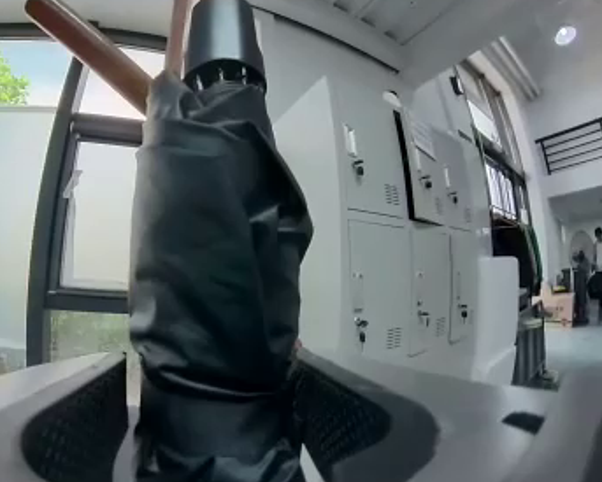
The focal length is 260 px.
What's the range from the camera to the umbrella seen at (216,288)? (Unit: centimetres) 8.5
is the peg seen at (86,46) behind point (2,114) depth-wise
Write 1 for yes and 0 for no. 0
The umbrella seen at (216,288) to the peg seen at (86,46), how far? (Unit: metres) 0.126
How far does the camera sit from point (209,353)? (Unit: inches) 3.3
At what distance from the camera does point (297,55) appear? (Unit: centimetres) 135.9
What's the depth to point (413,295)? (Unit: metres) 0.921
